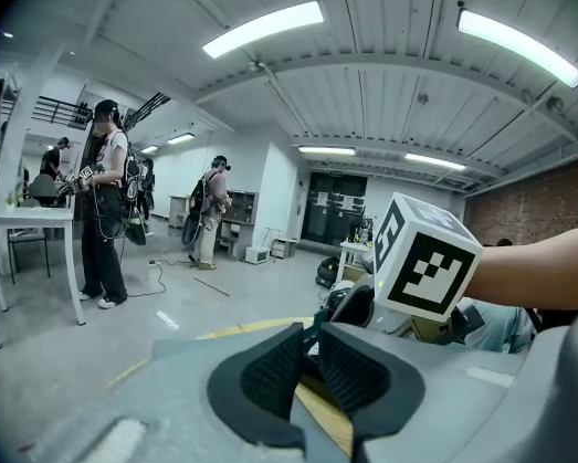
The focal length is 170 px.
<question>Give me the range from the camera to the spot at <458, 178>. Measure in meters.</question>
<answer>The camera is 2.745 meters from the spot at <458, 178>.</answer>
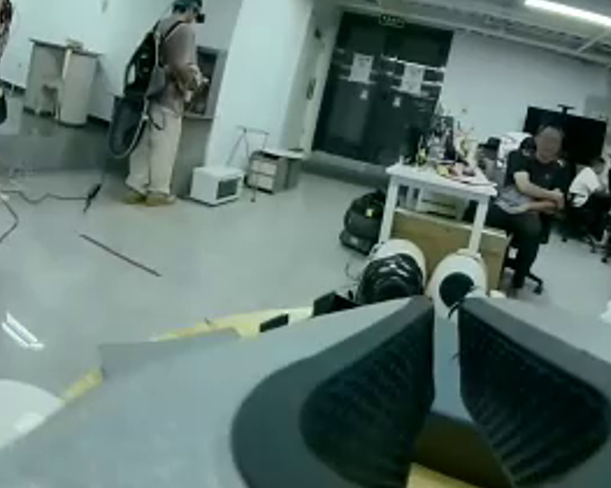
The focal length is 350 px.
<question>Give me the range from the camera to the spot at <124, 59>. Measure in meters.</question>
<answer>The camera is 3.435 meters from the spot at <124, 59>.</answer>
